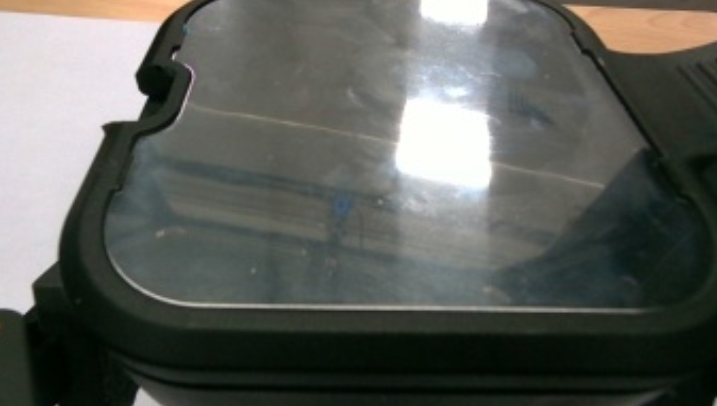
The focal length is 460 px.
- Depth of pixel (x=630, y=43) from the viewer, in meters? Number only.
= 0.286
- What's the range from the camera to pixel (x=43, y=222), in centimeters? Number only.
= 18.5
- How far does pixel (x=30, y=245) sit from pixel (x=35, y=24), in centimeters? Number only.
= 18.5
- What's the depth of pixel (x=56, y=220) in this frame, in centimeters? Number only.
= 18.6
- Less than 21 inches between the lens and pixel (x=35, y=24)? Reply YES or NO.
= YES.
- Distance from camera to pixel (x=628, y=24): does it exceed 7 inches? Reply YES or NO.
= YES.
